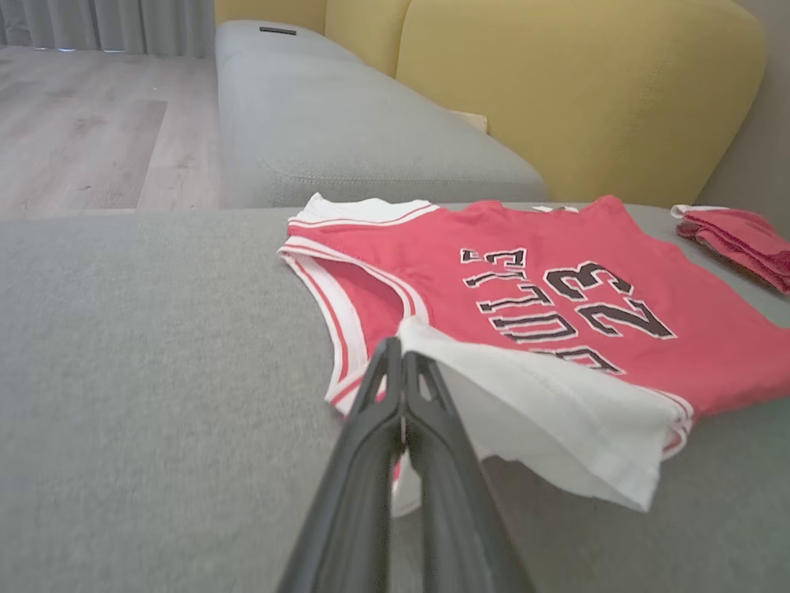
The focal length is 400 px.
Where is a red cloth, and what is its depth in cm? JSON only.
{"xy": [735, 231], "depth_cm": 44.5}
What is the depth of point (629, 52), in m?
0.655
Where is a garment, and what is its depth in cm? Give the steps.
Location: (596, 343)
Endpoints: (288, 237), (756, 401)
Span in the image = sqrt((756 - 288)^2 + (401 - 237)^2) = 496 px
Real span ≈ 34.8 cm
Depth = focal length * real span / span in the image = 400 * 34.8 / 496 = 28.1 cm
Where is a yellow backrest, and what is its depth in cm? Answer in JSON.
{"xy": [611, 83], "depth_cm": 68.9}
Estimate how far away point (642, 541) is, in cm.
19.2
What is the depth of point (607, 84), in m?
0.694
